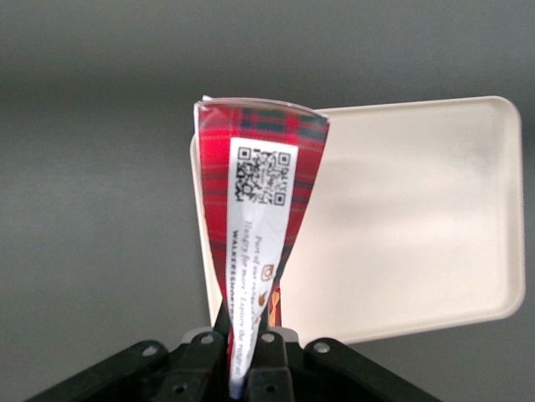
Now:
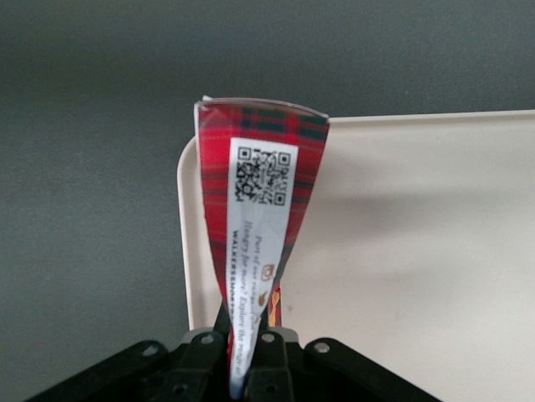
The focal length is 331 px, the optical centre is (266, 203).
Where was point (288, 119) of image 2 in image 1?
moved
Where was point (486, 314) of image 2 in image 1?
[391, 236]
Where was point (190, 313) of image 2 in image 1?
[200, 238]
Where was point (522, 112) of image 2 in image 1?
[409, 103]
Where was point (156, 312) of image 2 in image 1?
[179, 238]
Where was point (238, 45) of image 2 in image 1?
[223, 68]
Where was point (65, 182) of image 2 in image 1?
[119, 158]
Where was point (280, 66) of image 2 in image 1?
[250, 80]
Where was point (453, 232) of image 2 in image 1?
[368, 183]
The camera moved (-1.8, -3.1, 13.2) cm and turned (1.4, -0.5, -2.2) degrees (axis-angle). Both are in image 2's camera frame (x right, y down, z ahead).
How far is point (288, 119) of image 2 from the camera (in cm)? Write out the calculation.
In image 1: it moved, so can't triangulate
Depth ≈ 8.9 cm
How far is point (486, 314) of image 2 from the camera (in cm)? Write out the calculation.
In image 1: (391, 236)
Lens distortion: small
Corrected for the turn = (391, 236) rotated by (-1.4, 0.5, 2.2) degrees = (393, 249)
Disparity in x = 393 - 486 = -93 px
Pixels from centre = 393 - 266 = 127 px
Depth = (focal length * move right - pixels from centre * move ahead) / disparity = (331 * (-1.8) - 127 * 13.2) / (-93) = (-595.8 - 1676.4) / (-93) = -2272.2 / (-93) = 24.4 cm
